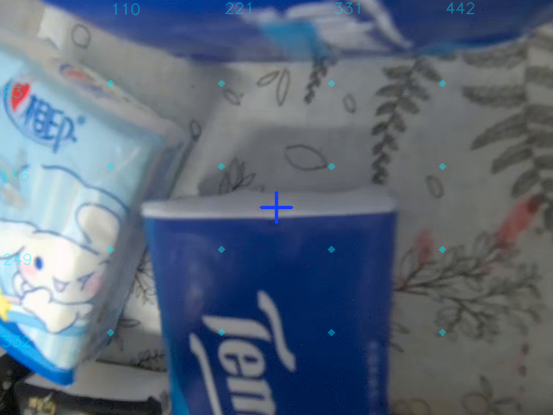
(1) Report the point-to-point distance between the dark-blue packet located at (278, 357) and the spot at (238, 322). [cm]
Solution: 1.0 centimetres.
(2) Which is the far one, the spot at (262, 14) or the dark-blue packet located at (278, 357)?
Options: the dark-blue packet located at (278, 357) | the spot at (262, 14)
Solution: the dark-blue packet located at (278, 357)
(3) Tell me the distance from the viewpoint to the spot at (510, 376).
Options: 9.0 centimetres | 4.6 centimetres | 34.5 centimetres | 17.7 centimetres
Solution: 9.0 centimetres
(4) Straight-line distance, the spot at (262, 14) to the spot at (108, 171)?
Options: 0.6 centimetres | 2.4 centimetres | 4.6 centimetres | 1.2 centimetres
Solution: 4.6 centimetres
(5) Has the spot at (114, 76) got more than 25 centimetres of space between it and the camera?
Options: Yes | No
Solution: No
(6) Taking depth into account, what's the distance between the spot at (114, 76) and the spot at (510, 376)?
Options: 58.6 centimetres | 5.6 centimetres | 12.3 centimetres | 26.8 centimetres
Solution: 12.3 centimetres
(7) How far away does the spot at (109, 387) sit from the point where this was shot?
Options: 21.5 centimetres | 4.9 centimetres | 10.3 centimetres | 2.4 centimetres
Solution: 10.3 centimetres
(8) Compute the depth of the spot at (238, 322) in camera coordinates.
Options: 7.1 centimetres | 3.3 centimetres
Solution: 7.1 centimetres
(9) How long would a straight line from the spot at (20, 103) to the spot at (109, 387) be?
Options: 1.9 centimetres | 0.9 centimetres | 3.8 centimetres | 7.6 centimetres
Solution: 7.6 centimetres
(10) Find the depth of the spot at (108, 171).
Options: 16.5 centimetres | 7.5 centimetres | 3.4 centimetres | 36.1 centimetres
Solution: 7.5 centimetres
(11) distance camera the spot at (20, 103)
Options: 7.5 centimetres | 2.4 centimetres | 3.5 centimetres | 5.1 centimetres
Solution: 7.5 centimetres
